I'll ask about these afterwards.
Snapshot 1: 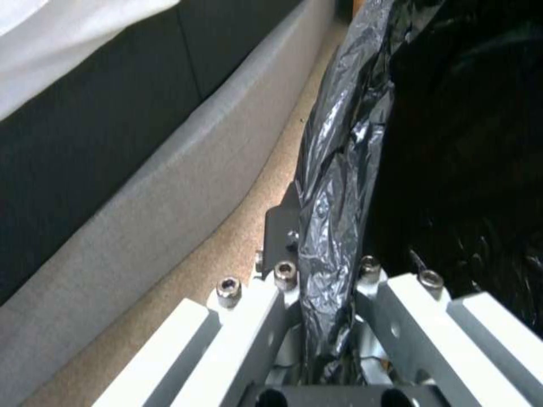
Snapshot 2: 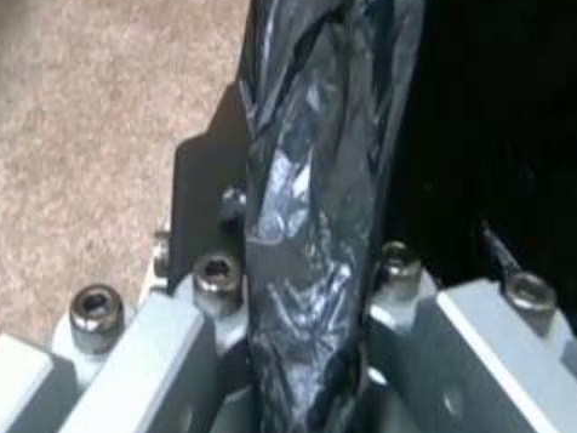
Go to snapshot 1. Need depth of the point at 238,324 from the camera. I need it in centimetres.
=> Approximately 7.7 cm.
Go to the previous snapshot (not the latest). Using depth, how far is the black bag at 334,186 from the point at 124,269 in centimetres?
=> ~42.0 cm
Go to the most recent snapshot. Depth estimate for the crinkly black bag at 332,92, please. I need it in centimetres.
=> About 10.1 cm from the camera.
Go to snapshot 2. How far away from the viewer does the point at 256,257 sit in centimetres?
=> 9.7 cm from the camera.
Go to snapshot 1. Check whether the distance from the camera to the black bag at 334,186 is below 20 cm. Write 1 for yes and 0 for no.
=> 1
